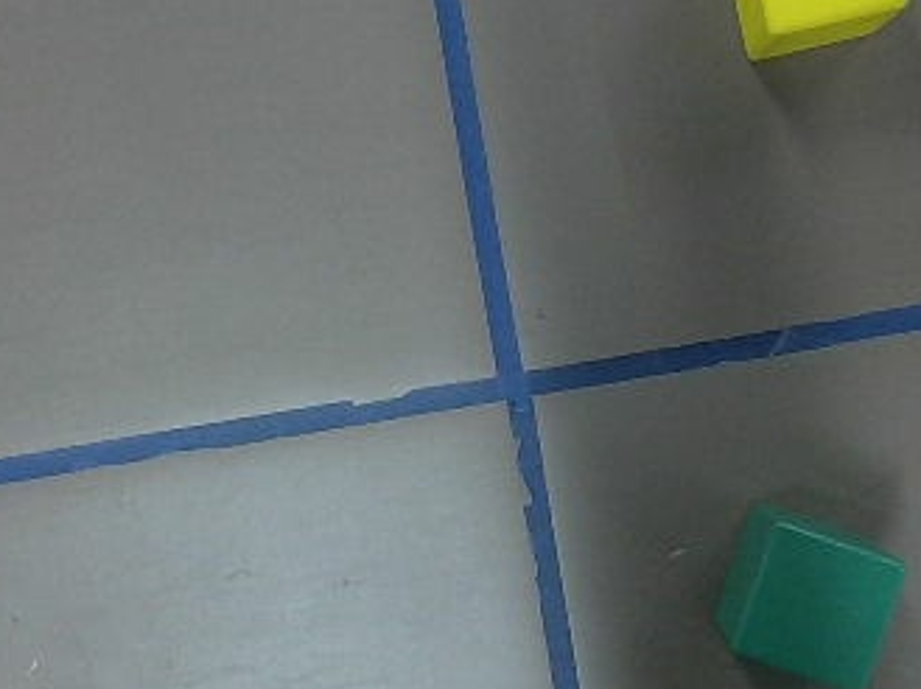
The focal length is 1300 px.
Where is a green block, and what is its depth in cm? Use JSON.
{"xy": [810, 597], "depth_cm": 45.0}
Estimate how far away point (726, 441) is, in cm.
50.1
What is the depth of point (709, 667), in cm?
50.4
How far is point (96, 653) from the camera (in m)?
0.51
